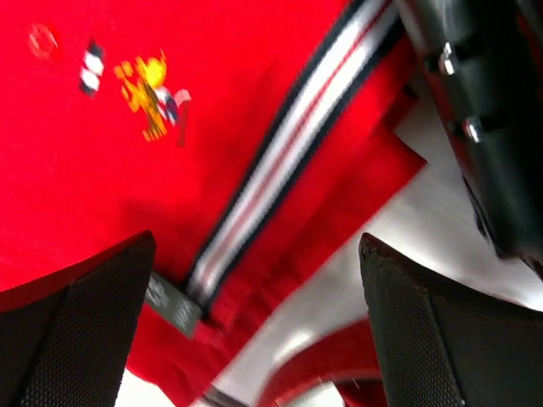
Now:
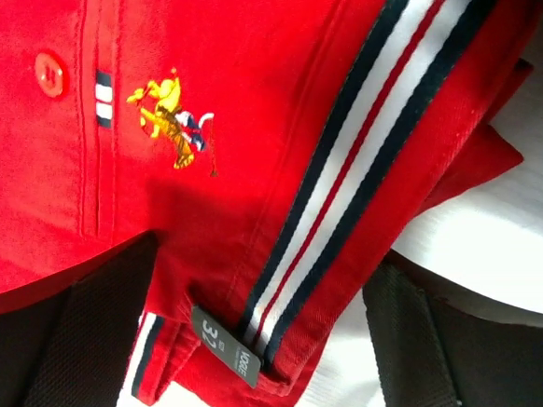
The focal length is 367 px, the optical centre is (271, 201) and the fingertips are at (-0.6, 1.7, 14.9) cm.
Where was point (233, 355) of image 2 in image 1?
[175, 308]
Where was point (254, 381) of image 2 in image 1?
[191, 331]
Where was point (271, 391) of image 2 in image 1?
[206, 341]
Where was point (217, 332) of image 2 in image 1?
[163, 288]
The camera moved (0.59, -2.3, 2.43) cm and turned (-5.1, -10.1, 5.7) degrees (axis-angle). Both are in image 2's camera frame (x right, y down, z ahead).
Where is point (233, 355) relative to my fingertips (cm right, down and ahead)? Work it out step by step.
In image 1: (175, 308)
Lens distortion: small
With the camera's turn undone = (175, 308) rotated by (5.1, 10.1, -5.7) degrees = (252, 276)
Shift in y = 276 - 355 = -79 px
Pixels from centre = 276 - 201 = 75 px
Depth = (focal length * move down - pixels from centre * move ahead) / shift = (367 * (-2.3) - 75 * 2.43) / (-79) = (-844.1 - 182.25) / (-79) = -1026.35 / (-79) = 13.0 cm
Right of the camera = (x - centre x) * depth / focal length = (233 - 271) * 13.0 / 367 = -1.3 cm
Down from the camera = (y - centre y) * depth / focal length = (355 - 201) * 13.0 / 367 = 5.5 cm
Offset = (right, down, depth) - fingertips = (-1.3, 5.5, 13.0) - (-0.6, 1.7, 14.9) = (-0.7, 3.8, -1.9) cm
Between the fingers? maybe
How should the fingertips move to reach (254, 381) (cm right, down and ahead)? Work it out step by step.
In image 1: (191, 331)
Lens distortion: small
With the camera's turn undone = (191, 331) rotated by (5.1, 10.1, -5.7) degrees = (269, 297)
Shift in y = 297 - 381 = -84 px
Pixels from centre = 297 - 201 = 96 px
Depth = (focal length * move down - pixels from centre * move ahead) / shift = (367 * (-2.3) - 96 * 2.43) / (-84) = (-844.1 - 233.28) / (-84) = -1077.38 / (-84) = 12.8 cm
Right of the camera = (x - centre x) * depth / focal length = (254 - 271) * 12.8 / 367 = -0.6 cm
Down from the camera = (y - centre y) * depth / focal length = (381 - 201) * 12.8 / 367 = 6.3 cm
Offset = (right, down, depth) - fingertips = (-0.6, 6.3, 12.8) - (-0.6, 1.7, 14.9) = (0.0, 4.6, -2.1) cm
Between the fingers? maybe
